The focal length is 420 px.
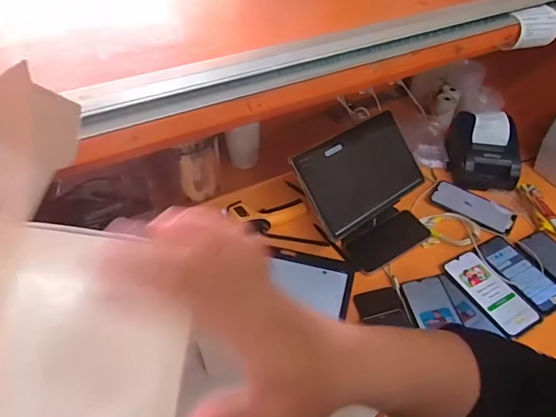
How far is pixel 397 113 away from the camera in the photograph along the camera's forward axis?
99.7 cm

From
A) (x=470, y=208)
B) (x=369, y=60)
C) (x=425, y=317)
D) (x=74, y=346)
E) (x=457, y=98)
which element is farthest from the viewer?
(x=457, y=98)

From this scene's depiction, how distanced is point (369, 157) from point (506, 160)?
0.30 metres

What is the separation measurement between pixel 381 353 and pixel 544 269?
64.1 centimetres

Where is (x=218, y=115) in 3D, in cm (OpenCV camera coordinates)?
(-6.2, -9.8, 44.5)

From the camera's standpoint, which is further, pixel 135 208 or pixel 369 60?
pixel 135 208

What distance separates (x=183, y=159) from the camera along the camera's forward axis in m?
0.85

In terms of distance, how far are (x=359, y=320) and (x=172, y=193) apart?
1.492 ft

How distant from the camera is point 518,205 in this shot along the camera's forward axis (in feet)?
2.85

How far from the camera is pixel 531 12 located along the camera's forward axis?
0.59 metres

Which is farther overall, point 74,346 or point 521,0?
point 521,0

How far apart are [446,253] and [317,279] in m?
0.25

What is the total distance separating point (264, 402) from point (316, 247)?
23.50 inches

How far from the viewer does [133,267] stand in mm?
221

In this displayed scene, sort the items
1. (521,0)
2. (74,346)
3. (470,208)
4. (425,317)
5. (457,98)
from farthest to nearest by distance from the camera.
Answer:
(457,98) > (470,208) > (425,317) > (521,0) > (74,346)

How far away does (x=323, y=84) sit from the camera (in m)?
0.48

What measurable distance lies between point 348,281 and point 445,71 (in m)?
0.65

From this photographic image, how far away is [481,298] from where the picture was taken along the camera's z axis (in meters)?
0.71

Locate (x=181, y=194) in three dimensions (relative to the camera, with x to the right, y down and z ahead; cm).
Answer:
(-19.8, -2.9, 87.4)

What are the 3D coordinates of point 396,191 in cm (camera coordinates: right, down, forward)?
(23.1, -3.2, 80.1)

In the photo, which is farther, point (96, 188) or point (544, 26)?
point (96, 188)

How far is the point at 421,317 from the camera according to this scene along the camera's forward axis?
27.06 inches

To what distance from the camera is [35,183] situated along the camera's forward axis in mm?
263
